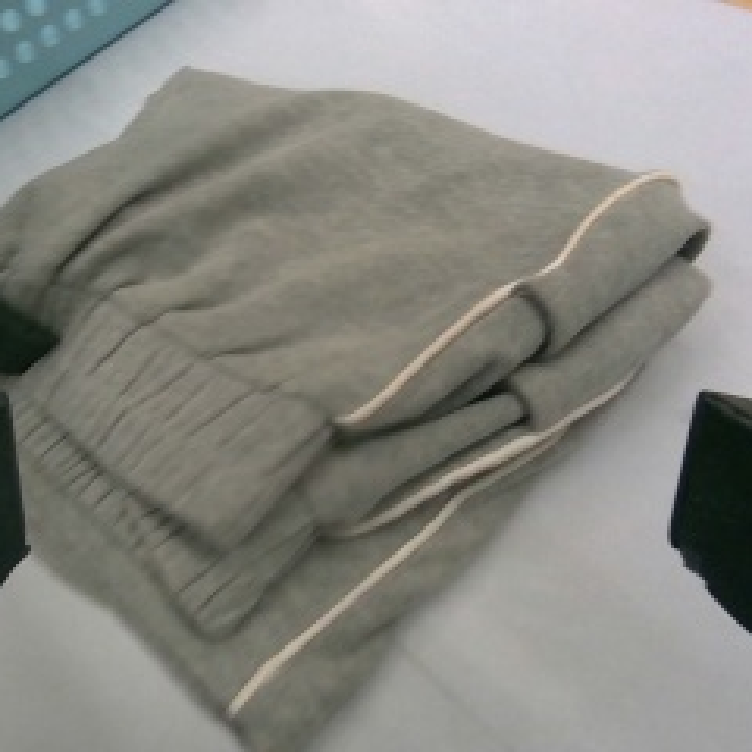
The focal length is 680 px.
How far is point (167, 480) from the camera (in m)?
0.175
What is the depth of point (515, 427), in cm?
17.7
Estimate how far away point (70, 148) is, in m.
0.314
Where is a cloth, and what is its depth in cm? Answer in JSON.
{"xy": [352, 289], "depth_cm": 20.9}
